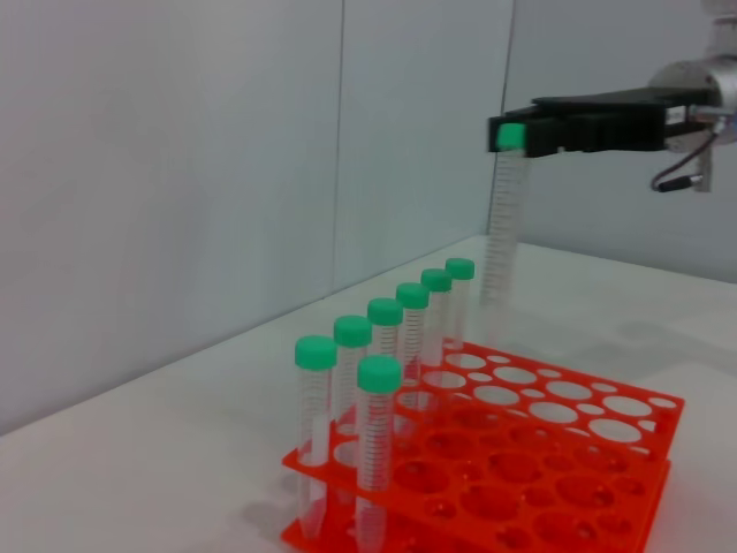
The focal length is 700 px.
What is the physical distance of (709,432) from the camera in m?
0.525

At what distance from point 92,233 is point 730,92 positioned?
1.484 feet

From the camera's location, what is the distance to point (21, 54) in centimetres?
42.3

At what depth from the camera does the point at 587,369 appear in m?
0.616

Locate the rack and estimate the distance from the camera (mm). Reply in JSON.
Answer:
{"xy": [645, 485], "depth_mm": 364}

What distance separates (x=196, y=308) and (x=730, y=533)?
16.43 inches

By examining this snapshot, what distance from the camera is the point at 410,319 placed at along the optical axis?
43.2cm

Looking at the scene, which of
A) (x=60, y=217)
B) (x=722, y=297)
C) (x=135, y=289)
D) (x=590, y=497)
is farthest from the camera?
(x=722, y=297)

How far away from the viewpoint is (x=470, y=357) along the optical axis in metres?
0.554

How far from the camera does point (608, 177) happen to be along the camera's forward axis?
3.031ft

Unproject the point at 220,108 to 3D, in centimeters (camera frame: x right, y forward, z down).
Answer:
(-11.1, 55.9, -13.6)

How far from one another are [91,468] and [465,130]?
63.8 cm

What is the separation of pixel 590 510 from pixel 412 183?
1.782 ft

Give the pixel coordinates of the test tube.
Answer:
(503, 230)

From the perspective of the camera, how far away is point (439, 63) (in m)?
0.813

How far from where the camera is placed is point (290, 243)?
674 mm

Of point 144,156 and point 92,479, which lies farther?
point 144,156

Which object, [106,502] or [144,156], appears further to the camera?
[144,156]

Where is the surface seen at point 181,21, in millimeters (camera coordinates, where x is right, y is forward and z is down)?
(-129, 510, -186)
